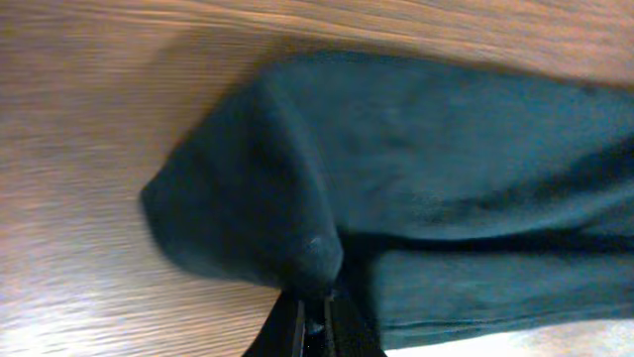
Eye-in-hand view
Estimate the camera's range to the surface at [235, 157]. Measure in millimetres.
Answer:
approximately 129 mm
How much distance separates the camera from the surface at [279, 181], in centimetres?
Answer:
approximately 13.2 cm
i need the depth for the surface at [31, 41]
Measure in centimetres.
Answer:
approximately 10.6 cm
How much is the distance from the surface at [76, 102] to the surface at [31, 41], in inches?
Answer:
approximately 0.9 in
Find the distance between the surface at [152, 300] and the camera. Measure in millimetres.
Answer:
approximately 134 mm
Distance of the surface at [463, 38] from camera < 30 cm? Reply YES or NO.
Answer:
YES
